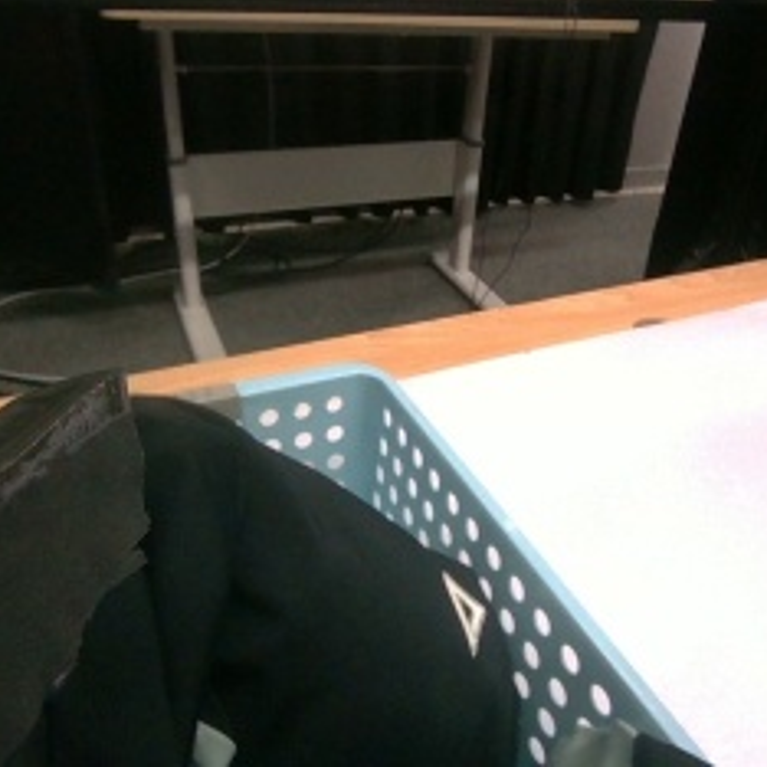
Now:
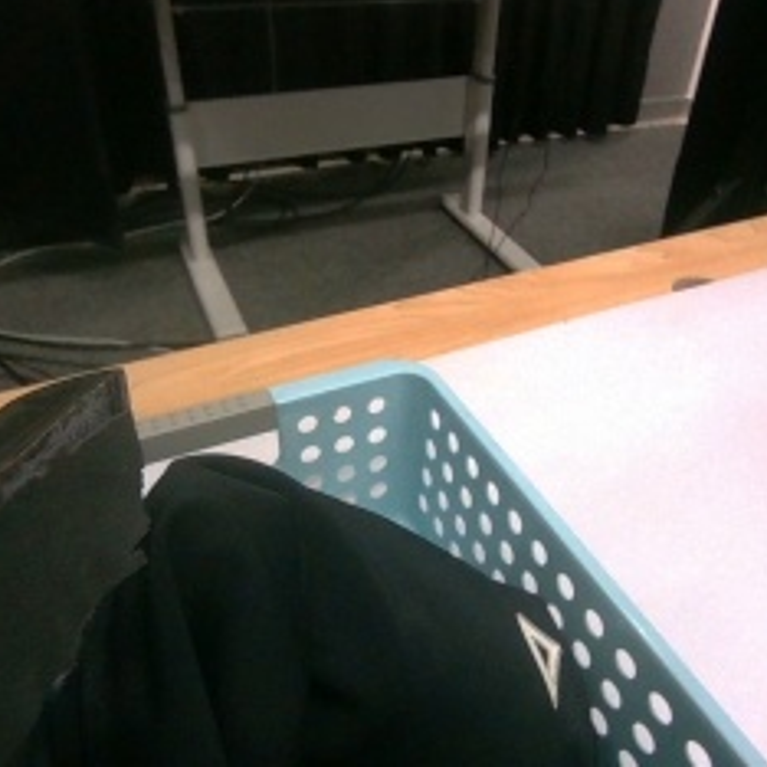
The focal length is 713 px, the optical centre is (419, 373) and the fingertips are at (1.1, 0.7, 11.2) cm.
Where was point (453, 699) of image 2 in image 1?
[370, 624]
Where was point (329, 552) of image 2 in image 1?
[265, 486]
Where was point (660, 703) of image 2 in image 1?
[570, 654]
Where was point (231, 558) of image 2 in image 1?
[171, 463]
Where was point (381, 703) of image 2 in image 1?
[300, 611]
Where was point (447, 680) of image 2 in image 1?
[365, 605]
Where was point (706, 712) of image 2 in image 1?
[611, 663]
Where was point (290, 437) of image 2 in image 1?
[252, 428]
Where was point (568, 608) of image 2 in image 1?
[496, 578]
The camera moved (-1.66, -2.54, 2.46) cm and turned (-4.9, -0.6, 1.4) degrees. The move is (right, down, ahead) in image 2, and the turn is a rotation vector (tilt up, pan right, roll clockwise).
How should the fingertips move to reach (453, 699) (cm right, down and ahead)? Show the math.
In image 1: (370, 624)
Lens distortion: small
With the camera's turn undone = (370, 624) rotated by (4.9, 0.6, -1.4) degrees = (384, 558)
Parallax in y = 558 − 699 = -141 px
Pixels from centre = 558 − 373 = 185 px
Depth = (focal length × move down − pixels from centre × move ahead) / parallax = (713 × (-2.54) − 185 × 2.46) / (-141) = (-1811.02 − 455.1) / (-141) = -2266.12 / (-141) = 16.1 cm
Right of the camera = (x − centre x) × depth / focal length = (453 − 419) × 16.1 / 713 = 0.8 cm
Down from the camera = (y − centre y) × depth / focal length = (699 − 373) × 16.1 / 713 = 7.4 cm
Offset = (right, down, depth) − fingertips = (0.8, 7.4, 16.1) − (1.1, 0.7, 11.2) = (-0.3, 6.7, 4.9) cm
Is that point where the fingertips would close? no
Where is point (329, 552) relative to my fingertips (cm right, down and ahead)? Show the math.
In image 1: (265, 486)
Lens distortion: small
With the camera's turn undone = (265, 486) rotated by (4.9, 0.6, -1.4) degrees = (276, 428)
Parallax in y = 428 − 552 = -124 px
Pixels from centre = 428 − 373 = 55 px
Depth = (focal length × move down − pixels from centre × move ahead) / parallax = (713 × (-2.54) − 55 × 2.46) / (-124) = (-1811.02 − 135.3) / (-124) = -1946.32 / (-124) = 15.7 cm
Right of the camera = (x − centre x) × depth / focal length = (329 − 419) × 15.7 / 713 = -2.0 cm
Down from the camera = (y − centre y) × depth / focal length = (552 − 373) × 15.7 / 713 = 3.9 cm
Offset = (right, down, depth) − fingertips = (-2.0, 3.9, 15.7) − (1.1, 0.7, 11.2) = (-3.1, 3.2, 4.5) cm
Is that point where the fingertips would close? no
